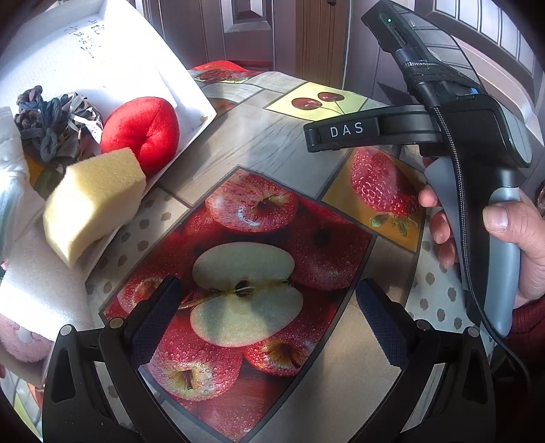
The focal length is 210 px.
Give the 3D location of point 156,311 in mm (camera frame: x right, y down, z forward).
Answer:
(-49, 38, 75)

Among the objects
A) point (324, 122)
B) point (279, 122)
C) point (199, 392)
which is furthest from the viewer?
point (279, 122)

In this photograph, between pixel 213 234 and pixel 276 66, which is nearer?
pixel 213 234

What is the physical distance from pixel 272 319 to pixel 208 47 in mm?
924

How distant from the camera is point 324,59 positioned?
0.33 metres

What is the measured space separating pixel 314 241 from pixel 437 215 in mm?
90

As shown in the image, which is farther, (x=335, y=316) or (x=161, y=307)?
(x=335, y=316)

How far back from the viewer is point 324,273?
11.8cm

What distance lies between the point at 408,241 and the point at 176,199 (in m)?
0.18

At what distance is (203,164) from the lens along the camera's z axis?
177 mm

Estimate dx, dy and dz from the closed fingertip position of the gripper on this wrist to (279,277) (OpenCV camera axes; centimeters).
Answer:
(0.6, -0.4, -1.4)

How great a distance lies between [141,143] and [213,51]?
0.78 meters

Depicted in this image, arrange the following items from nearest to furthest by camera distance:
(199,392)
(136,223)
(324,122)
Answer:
(199,392) < (324,122) < (136,223)

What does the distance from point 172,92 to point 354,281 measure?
240 mm

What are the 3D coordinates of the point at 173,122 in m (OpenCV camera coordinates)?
(-0.078, -0.081, 0.143)

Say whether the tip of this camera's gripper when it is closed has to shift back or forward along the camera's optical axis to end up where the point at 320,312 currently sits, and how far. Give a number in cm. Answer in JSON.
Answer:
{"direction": "back", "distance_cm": 2.6}

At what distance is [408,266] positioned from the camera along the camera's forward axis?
4.59 inches

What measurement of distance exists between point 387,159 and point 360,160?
3.3 centimetres

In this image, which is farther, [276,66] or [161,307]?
[276,66]

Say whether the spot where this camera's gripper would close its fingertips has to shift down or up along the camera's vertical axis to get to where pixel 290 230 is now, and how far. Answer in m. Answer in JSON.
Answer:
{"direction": "up", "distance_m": 0.030}

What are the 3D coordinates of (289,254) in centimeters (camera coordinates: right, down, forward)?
(1.2, 1.9, 12.5)

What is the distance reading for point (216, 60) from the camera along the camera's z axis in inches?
24.63

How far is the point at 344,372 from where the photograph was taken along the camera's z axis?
0.277ft

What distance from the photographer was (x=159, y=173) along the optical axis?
0.505 ft

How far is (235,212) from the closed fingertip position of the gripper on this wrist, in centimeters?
5.0

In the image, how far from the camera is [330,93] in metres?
0.26

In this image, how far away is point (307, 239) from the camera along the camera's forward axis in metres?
0.13
